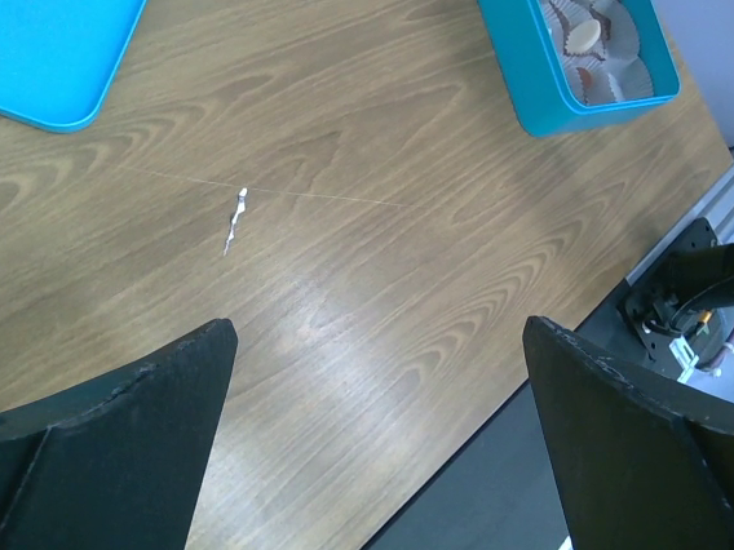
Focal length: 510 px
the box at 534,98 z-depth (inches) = 17.7
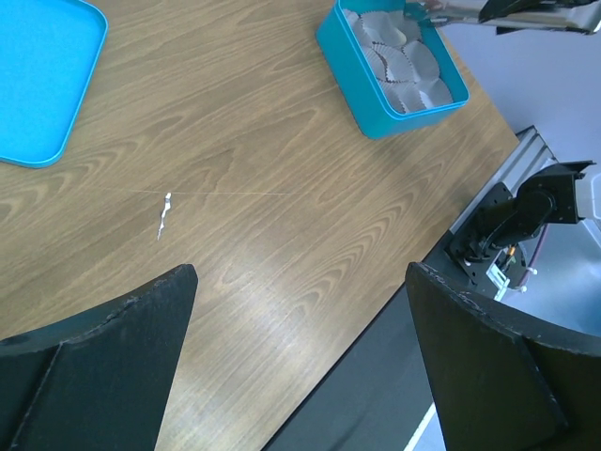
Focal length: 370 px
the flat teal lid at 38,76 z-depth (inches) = 13.3
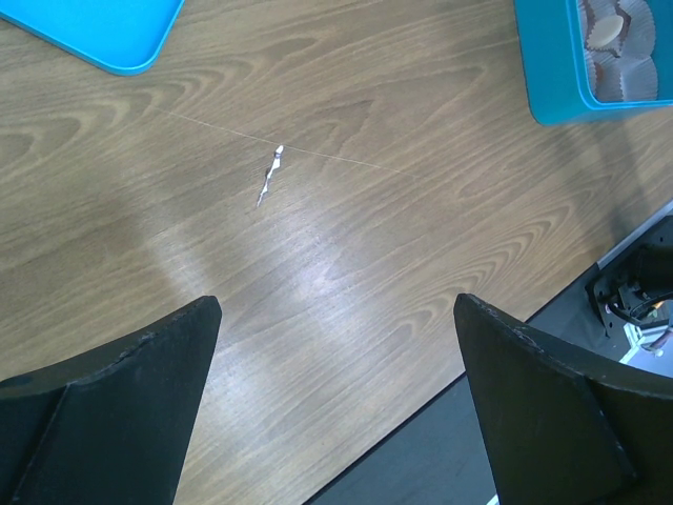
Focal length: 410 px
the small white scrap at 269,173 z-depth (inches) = 11.6
